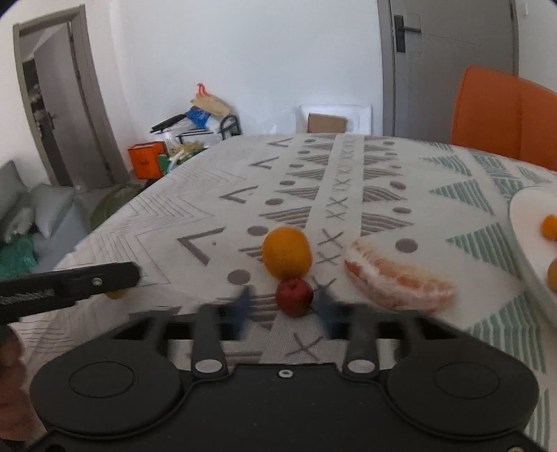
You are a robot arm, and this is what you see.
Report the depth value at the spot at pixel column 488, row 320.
About 0.126 m.
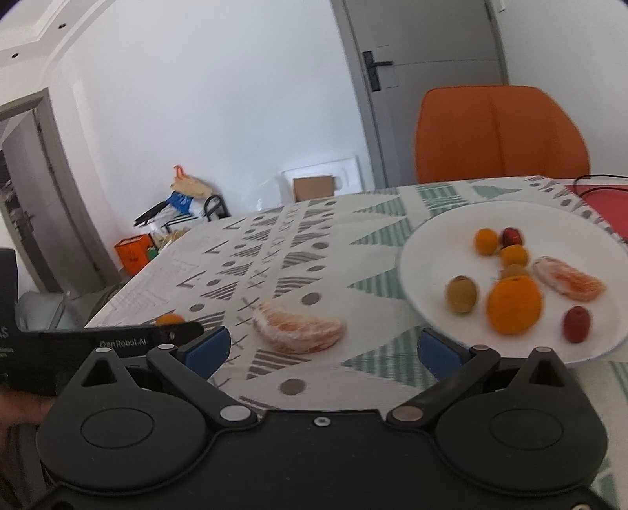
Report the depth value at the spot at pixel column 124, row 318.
About 0.313 m.
